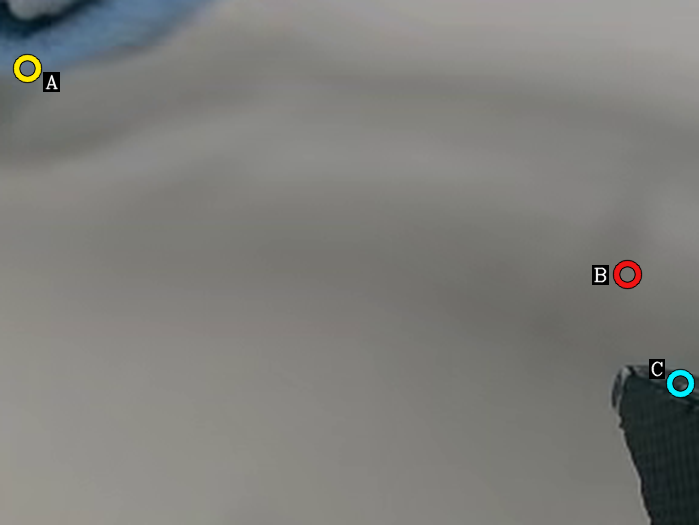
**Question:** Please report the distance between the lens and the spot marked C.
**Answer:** 3.8 in.

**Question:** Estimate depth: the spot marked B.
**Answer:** 10.8 in.

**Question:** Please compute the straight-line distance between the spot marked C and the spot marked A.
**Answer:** 8.2 in.

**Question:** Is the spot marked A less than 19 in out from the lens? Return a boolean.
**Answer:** True

